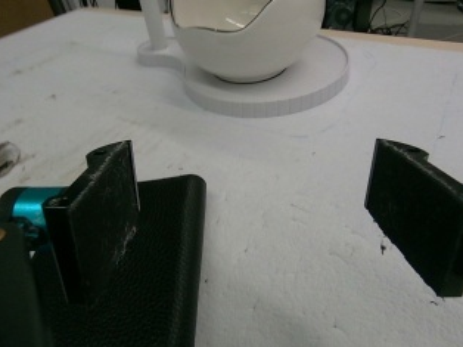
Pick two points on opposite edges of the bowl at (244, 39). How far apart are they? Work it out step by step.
Real size ≈ 10.9 cm
Edge pixels: (179, 41), (308, 41)
Size in pixels = 308 − 179 = 129 px
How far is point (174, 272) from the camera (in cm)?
15.1
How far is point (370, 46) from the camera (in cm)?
35.2
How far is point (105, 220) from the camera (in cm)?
8.6
